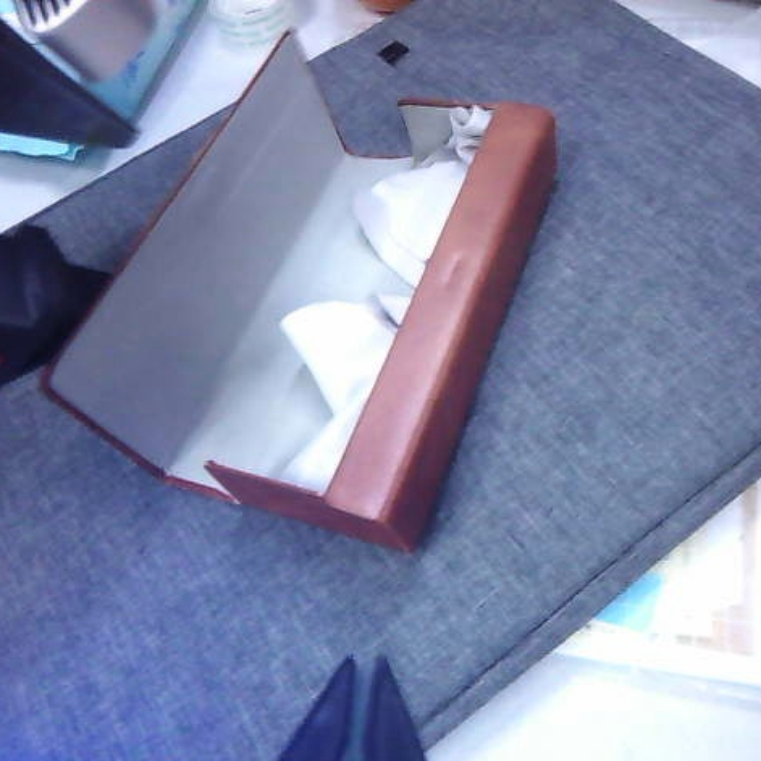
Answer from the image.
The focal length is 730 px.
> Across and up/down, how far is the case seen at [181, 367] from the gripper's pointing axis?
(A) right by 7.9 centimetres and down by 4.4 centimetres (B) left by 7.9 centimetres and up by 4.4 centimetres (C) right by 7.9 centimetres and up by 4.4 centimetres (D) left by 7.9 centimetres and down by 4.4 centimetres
(D)
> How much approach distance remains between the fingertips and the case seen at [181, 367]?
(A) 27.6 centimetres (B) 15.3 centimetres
(B)
